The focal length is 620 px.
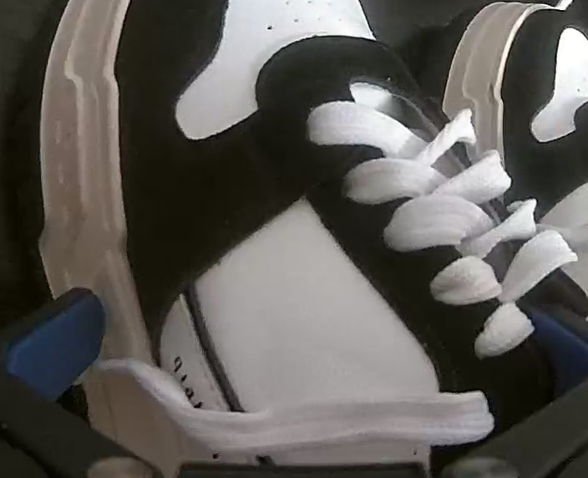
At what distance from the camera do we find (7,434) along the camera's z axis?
2.75 inches

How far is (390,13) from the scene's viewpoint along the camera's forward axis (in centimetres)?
30.1

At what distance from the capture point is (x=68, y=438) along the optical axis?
69 millimetres

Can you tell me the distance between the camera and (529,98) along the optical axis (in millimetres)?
244
